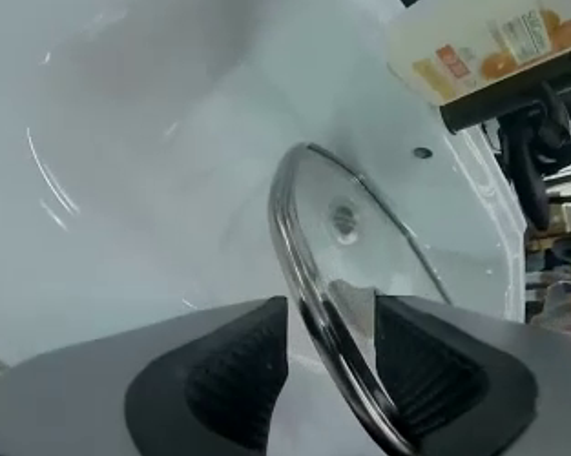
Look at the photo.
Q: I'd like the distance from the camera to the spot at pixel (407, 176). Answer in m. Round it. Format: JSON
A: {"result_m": 0.30}
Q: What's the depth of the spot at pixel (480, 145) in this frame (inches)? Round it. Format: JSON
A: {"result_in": 12}
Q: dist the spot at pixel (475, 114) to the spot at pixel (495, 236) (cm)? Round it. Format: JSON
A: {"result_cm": 19}
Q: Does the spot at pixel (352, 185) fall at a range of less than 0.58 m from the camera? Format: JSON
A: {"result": true}
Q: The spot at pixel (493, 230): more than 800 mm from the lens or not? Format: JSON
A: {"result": false}
